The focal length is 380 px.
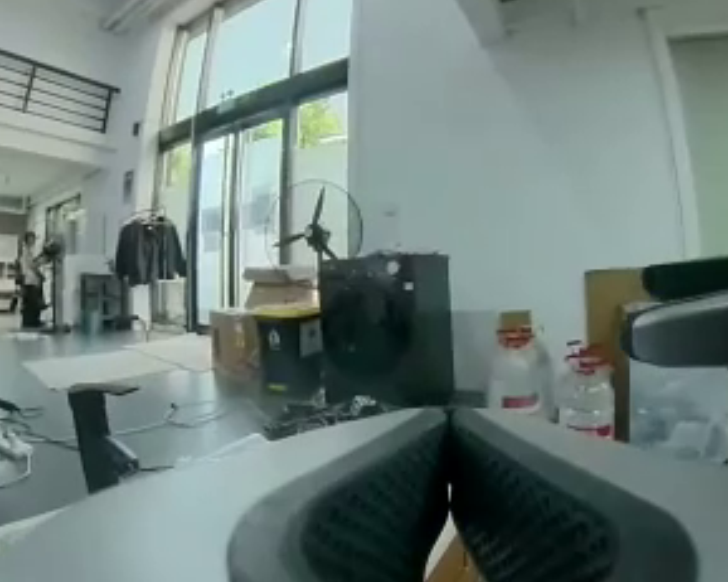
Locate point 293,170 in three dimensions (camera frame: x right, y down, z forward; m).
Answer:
(-0.787, -1.277, 4.003)

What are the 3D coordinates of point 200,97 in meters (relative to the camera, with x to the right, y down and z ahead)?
(-2.441, -2.655, 4.956)

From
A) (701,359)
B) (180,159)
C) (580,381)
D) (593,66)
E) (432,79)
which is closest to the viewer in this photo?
(701,359)

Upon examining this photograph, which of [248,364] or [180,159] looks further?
[180,159]

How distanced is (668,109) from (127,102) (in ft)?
24.45

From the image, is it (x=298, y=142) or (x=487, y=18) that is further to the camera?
(x=298, y=142)

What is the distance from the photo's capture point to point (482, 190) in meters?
2.55

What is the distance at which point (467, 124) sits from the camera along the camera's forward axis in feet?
8.38

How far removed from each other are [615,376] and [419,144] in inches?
84.33

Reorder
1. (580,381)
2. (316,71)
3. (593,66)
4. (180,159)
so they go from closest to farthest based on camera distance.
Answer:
(580,381) < (593,66) < (316,71) < (180,159)

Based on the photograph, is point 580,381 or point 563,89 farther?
point 563,89

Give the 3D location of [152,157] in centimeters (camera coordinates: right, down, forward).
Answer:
(-335.4, -193.8, 551.7)

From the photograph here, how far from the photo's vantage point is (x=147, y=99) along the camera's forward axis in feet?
17.30

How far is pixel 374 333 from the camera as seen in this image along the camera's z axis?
2130 millimetres

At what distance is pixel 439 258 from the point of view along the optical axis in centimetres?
224.6

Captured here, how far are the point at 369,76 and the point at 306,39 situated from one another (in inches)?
61.40

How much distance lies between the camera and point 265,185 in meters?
4.27

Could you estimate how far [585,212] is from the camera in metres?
2.17

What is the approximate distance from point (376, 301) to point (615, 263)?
1.55 m

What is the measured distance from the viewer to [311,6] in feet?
12.60

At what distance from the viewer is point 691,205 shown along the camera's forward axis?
1787mm

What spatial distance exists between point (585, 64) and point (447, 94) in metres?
1.07

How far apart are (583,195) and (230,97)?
4.36 m
